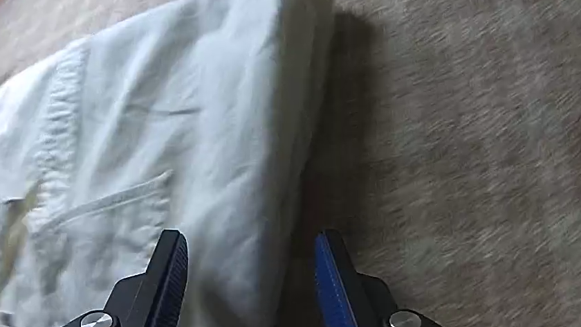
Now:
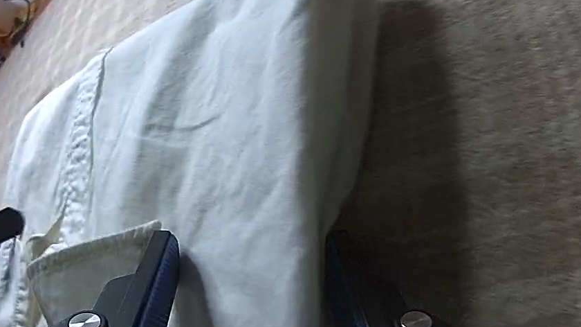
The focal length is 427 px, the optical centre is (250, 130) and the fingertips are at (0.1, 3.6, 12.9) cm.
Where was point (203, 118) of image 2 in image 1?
[182, 107]
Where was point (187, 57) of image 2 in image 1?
[170, 52]
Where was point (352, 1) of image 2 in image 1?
[315, 21]
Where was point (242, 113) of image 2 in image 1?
[220, 112]
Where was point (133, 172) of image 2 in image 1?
[111, 144]
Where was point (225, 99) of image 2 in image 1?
[205, 97]
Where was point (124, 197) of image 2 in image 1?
[104, 166]
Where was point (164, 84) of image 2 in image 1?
[147, 73]
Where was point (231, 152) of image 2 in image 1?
[207, 141]
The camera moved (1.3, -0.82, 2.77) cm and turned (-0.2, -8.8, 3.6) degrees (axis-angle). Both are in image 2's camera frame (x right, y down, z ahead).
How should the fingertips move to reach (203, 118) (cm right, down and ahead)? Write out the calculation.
In image 1: (182, 107)
Lens distortion: small
Without the rotation = (182, 107) rotated by (0.2, 8.8, -3.6) degrees = (247, 108)
Parallax in x = 247 - 203 = 44 px
Pixels from centre = 247 - 250 = -3 px
Depth = (focal length × move right - pixels from centre × move ahead) / parallax = (427 × 1.3 - (-3) × 2.77) / 44 = (555.1 - (-8.31)) / 44 = 563.41 / 44 = 12.8 cm
Right of the camera = (x - centre x) × depth / focal length = (203 - 250) × 12.8 / 427 = -1.4 cm
Down from the camera = (y - centre y) × depth / focal length = (118 - 130) × 12.8 / 427 = -0.4 cm
Offset = (right, down, depth) - fingertips = (-1.4, -0.4, 12.8) - (0.1, 3.6, 12.9) = (-1.5, -4.0, -0.1) cm
Would the fingertips close on that exact spot? no
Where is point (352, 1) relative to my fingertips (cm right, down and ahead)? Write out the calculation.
In image 1: (315, 21)
Lens distortion: too large to triangulate
Depth by eye ≈ 12.9 cm
Right of the camera ≈ 3.2 cm
Down from the camera ≈ -4.1 cm
Offset = (right, down, depth) - fingertips = (3.2, -4.1, 12.9) - (0.1, 3.6, 12.9) = (3.1, -7.7, 0.0) cm
Would the fingertips close on that exact spot? no
